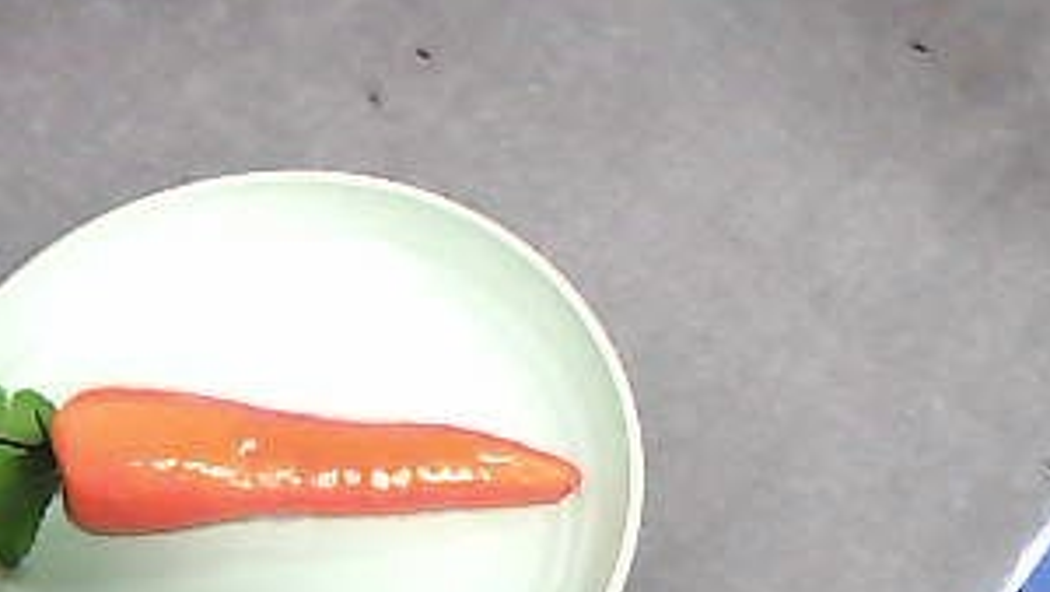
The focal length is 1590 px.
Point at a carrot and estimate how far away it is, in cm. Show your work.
Location: (159, 460)
Endpoints: (57, 462), (565, 462)
Size in the image = 565 - 57 = 508 px
Real size ≈ 13.5 cm
Depth = focal length * real size / size in the image = 1590 * 13.5 / 508 = 42.3 cm
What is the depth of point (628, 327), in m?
0.49
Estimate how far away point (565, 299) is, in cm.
46.0
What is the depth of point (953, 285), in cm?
50.0
